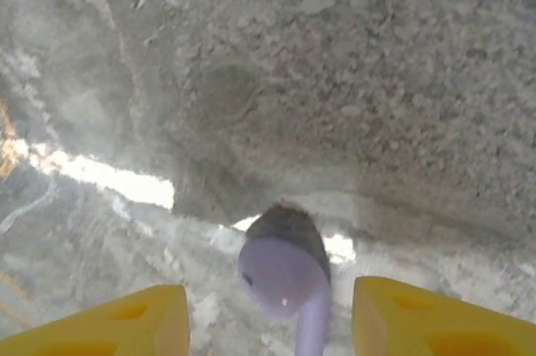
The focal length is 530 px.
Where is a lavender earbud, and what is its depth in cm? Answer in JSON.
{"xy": [283, 269], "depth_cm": 10.1}
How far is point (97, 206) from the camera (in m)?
0.11
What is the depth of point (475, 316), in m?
0.07
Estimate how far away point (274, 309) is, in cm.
10.4
